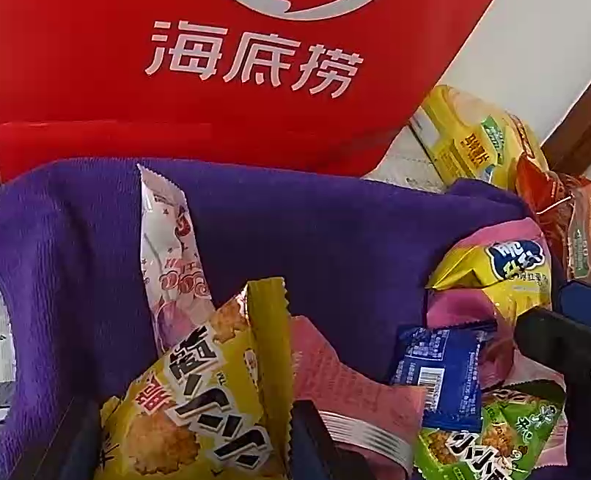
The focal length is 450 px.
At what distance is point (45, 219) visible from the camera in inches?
6.03

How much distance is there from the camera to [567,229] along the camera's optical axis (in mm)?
323

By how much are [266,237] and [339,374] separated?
9.1cm

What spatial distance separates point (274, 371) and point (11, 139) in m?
0.152

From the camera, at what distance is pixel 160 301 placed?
0.161 metres

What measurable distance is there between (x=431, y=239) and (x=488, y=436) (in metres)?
0.125

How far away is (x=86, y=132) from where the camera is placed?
0.592 feet

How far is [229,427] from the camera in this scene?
101mm

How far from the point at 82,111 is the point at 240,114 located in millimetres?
72

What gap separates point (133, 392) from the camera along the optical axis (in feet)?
0.345

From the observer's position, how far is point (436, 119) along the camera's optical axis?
1.208 feet

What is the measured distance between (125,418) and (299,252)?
14.3 cm

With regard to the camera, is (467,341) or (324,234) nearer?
(467,341)

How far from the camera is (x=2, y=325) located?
0.155 metres

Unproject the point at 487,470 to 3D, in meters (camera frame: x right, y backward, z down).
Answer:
(0.098, -0.180, 0.103)

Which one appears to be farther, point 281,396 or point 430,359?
point 430,359

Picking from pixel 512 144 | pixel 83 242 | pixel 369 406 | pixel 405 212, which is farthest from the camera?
pixel 512 144

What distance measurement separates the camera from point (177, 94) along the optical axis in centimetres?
18.4

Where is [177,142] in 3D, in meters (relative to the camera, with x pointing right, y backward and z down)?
(-0.054, -0.205, -0.047)

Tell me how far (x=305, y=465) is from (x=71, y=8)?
16.1 centimetres

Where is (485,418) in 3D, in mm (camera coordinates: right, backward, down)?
(94, -188, 79)

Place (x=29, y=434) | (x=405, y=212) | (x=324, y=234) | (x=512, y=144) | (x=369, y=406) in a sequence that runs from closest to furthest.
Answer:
(x=29, y=434) → (x=369, y=406) → (x=324, y=234) → (x=405, y=212) → (x=512, y=144)

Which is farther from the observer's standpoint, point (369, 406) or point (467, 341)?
point (467, 341)
